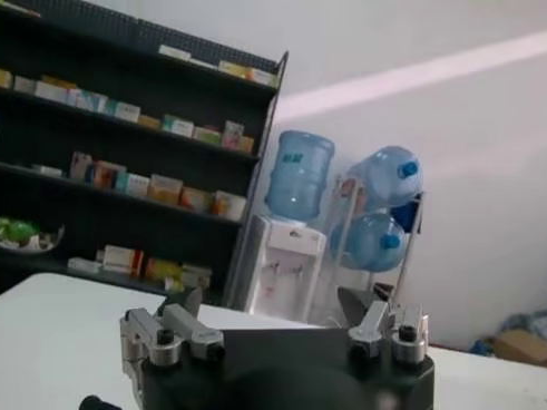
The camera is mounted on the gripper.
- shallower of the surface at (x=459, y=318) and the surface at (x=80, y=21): The surface at (x=80, y=21)
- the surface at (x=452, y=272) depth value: 2.2 m
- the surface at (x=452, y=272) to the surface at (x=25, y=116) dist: 2.4 m
